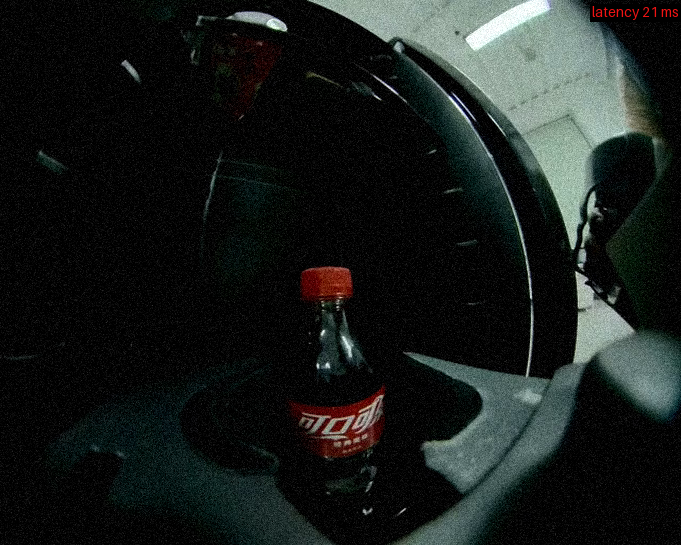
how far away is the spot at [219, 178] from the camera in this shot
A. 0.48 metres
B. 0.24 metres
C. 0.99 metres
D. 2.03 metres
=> B.
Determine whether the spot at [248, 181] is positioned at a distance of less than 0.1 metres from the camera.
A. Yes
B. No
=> B.
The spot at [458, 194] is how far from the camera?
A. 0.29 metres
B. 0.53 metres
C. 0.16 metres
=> C.
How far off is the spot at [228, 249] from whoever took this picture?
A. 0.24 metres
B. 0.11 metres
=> A.
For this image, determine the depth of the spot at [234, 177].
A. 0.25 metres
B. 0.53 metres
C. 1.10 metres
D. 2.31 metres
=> A.
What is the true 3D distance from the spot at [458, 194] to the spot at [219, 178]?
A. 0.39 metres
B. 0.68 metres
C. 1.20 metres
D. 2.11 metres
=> A.
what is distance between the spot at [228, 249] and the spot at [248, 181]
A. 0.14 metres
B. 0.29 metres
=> A.
